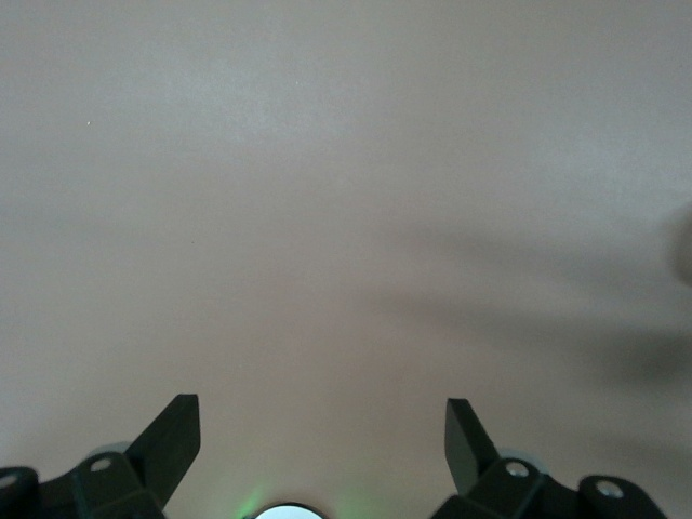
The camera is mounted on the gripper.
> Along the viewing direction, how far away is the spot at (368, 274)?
58.5 centimeters
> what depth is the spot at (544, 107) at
52.7 centimeters
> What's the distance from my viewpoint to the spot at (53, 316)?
62.4 centimeters
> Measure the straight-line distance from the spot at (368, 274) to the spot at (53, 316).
47.7 centimeters
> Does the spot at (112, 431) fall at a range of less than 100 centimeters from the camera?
yes
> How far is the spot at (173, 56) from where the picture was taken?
53.5 centimeters
